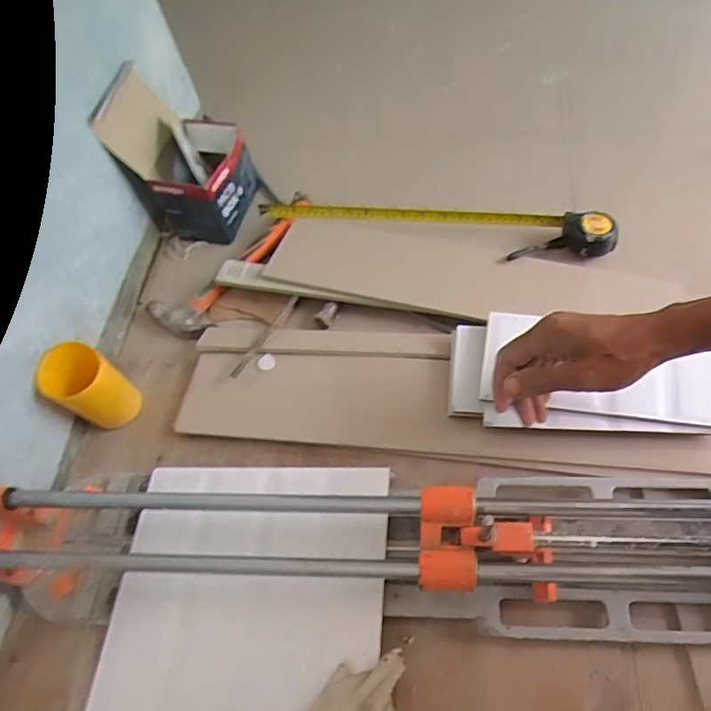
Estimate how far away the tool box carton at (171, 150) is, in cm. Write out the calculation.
Edge pixels: (90, 112), (250, 208)
Actual span: about 26.0 cm
Apparent span = sqrt((250 - 90)^2 + (208 - 112)^2) = 187 px
Focal length: about 510 px
Depth = focal length * actual span / apparent span = 510 * 26.0 / 187 = 70.9 cm
